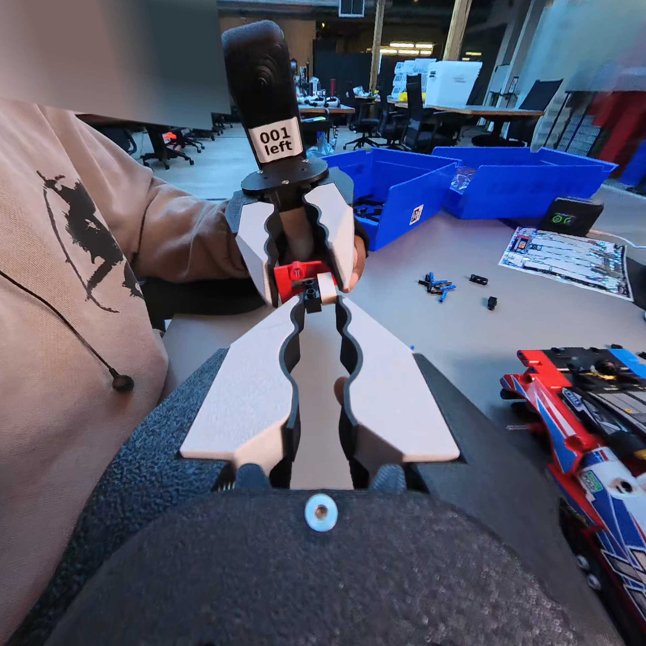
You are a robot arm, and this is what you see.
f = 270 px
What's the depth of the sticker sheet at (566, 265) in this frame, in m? 0.417 m
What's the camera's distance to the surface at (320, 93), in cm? 354.8 cm
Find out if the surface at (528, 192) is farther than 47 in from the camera No
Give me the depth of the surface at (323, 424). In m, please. 0.218 m
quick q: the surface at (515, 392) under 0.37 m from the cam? Yes
